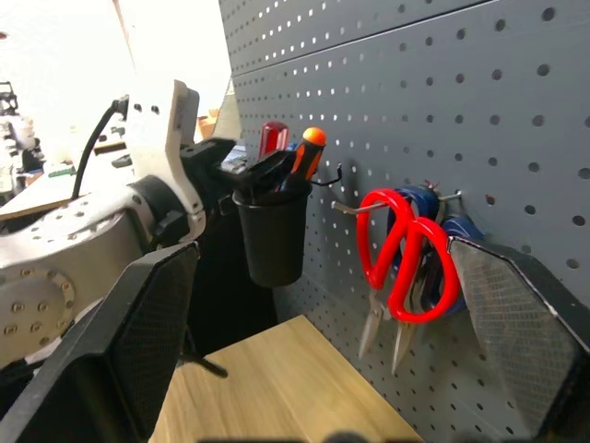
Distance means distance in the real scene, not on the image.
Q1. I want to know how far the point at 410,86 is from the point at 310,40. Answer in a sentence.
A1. Going straight from the point at 410,86 to the point at 310,40 covers 15.4 centimetres.

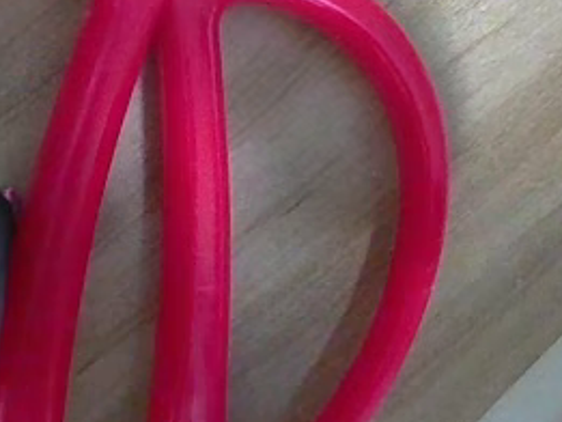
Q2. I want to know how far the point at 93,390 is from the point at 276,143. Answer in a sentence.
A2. Going straight from the point at 93,390 to the point at 276,143 covers 4.1 centimetres.

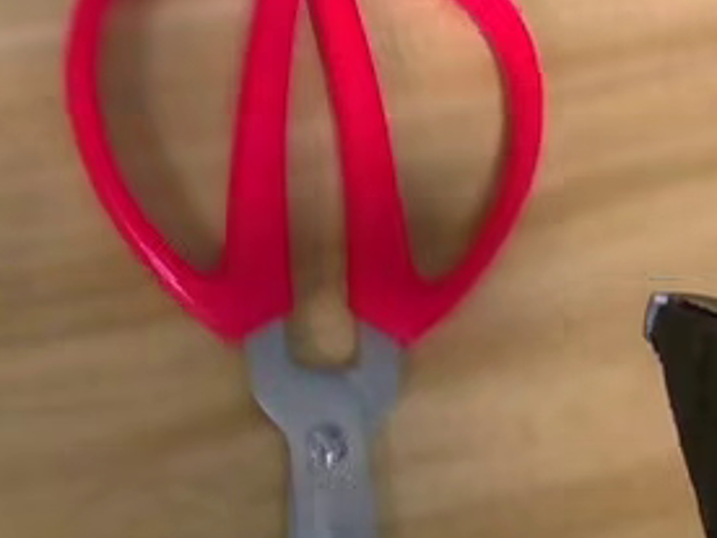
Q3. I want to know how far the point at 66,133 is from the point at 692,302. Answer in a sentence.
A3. Going straight from the point at 66,133 to the point at 692,302 covers 11.5 centimetres.

